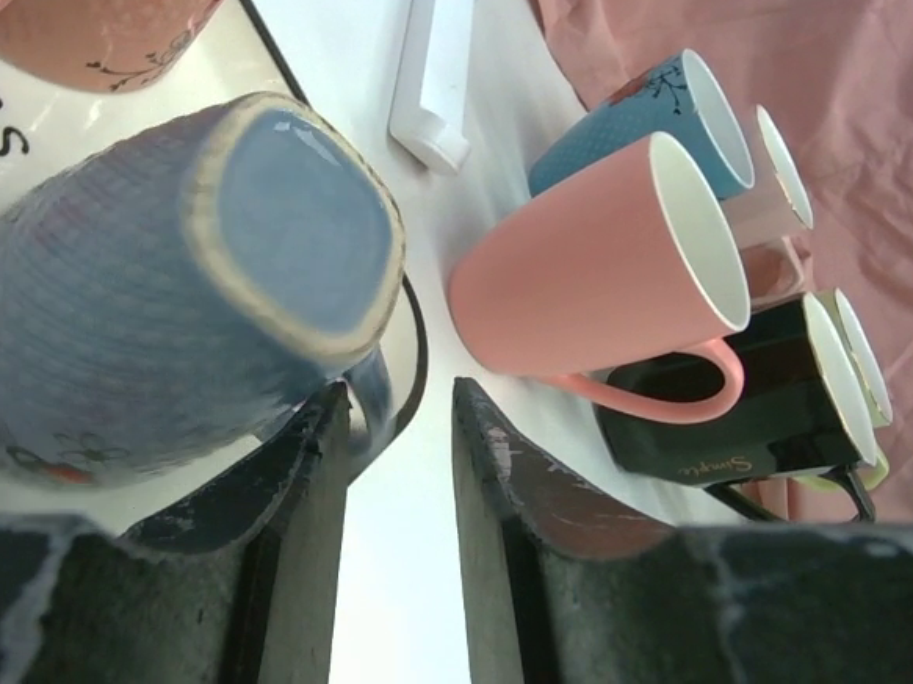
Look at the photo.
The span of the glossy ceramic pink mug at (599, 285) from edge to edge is 11.4 centimetres.
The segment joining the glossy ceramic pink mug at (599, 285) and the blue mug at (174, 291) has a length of 17.7 centimetres.
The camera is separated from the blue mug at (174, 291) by 9.9 centimetres.
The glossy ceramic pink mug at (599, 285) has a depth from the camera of 24.2 centimetres.
